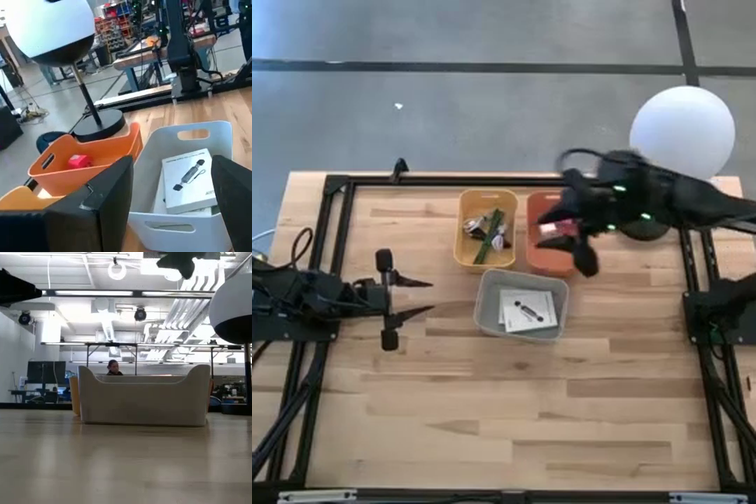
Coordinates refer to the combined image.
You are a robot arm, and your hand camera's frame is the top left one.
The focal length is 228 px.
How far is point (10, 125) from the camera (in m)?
3.426
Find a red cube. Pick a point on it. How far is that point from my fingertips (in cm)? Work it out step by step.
Where the fingertips would meet: pixel (177, 167), depth: about 11.0 cm
Red cube: pixel (77, 161), depth: about 48.3 cm
Forward = object depth - fingertip depth = 48.3 - 11.0 = 37.3 cm
Right of the fingertips: about -17.9 cm
Down from the fingertips: about 5.2 cm
Distance = sqrt(forward^2 + right^2 + down^2) = sqrt(37.3^2 + (-17.9)^2 + 5.2^2) = 41.7 cm
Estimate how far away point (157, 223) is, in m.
0.267
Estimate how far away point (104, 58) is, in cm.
540.3
